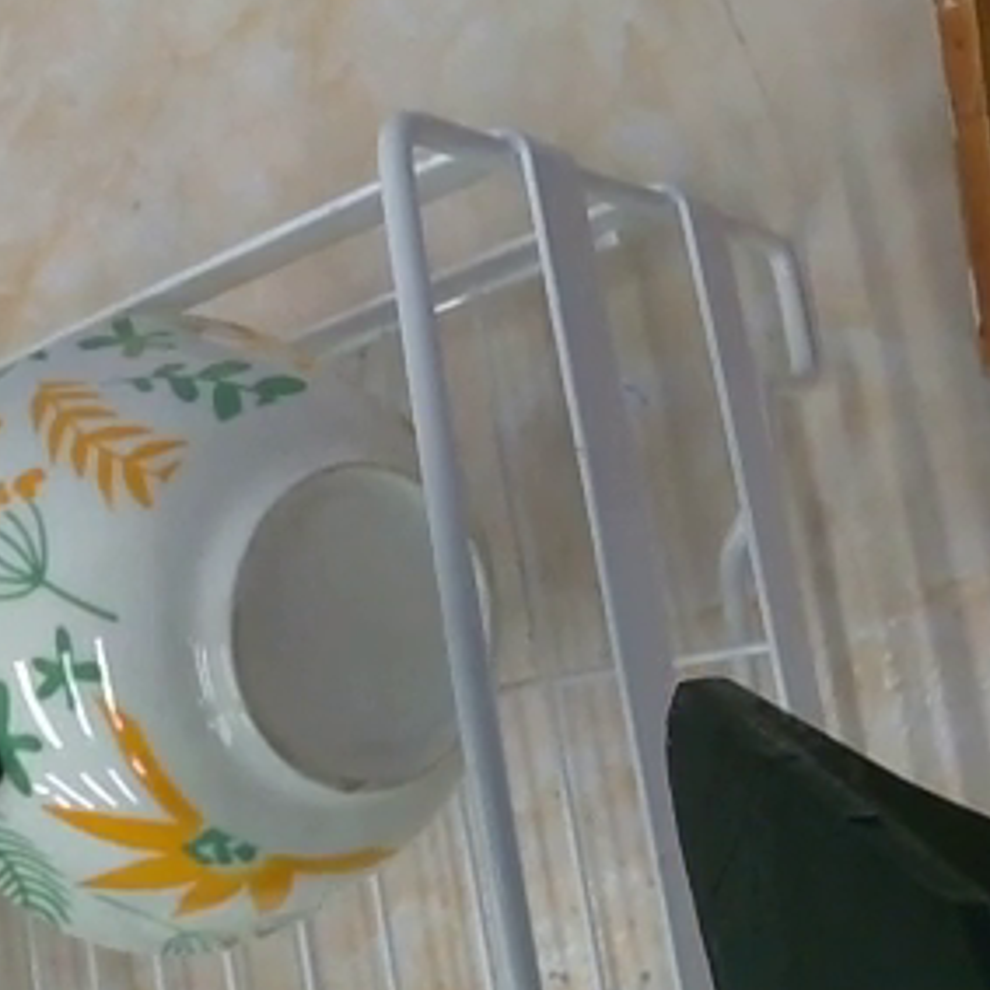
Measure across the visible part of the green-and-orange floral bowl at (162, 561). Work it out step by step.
Actual size: about 10.9 cm
Opposite edges: (118, 319), (213, 949)
Apparent size = sqrt((213 - 118)^2 + (949 - 319)^2) = 637 px
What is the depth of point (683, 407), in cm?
31.1
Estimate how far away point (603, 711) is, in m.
0.324
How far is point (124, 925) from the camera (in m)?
0.227
